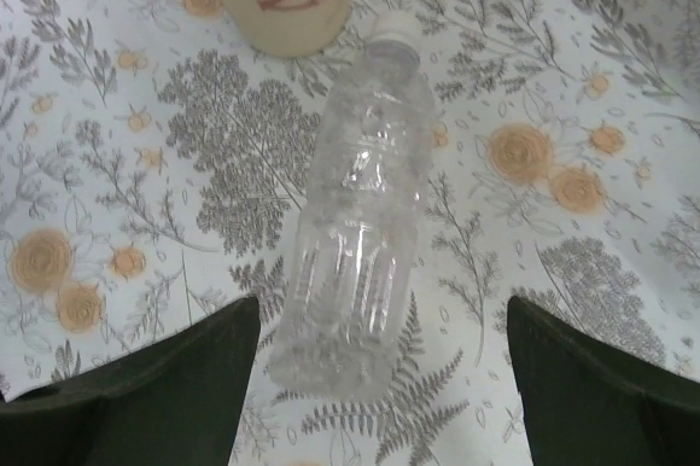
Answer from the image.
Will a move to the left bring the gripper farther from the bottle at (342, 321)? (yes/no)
No
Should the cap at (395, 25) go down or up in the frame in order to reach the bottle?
down
